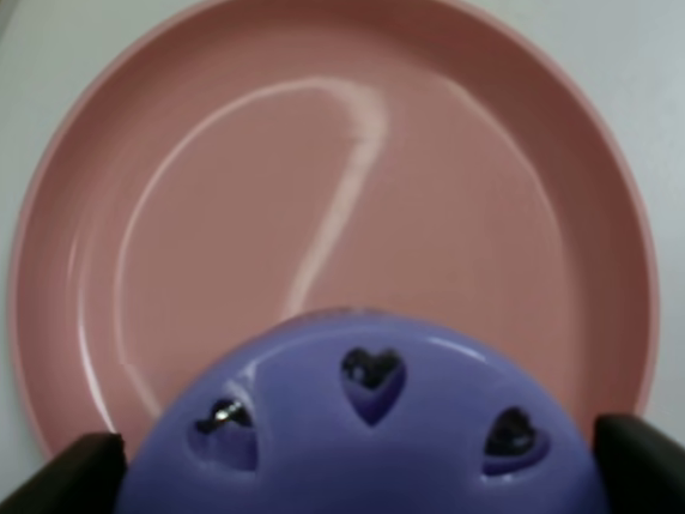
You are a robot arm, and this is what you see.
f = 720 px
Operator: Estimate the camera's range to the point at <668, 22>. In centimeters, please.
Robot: Estimated at 25.1 cm.
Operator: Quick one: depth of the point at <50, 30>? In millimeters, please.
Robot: Close to 260 mm.
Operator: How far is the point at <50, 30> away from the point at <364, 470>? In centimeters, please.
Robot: Best guess: 22.3 cm.
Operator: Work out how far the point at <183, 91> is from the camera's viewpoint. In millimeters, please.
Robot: Depth: 250 mm.
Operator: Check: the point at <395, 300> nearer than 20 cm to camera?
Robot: No.
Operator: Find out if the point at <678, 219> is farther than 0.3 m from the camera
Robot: No.
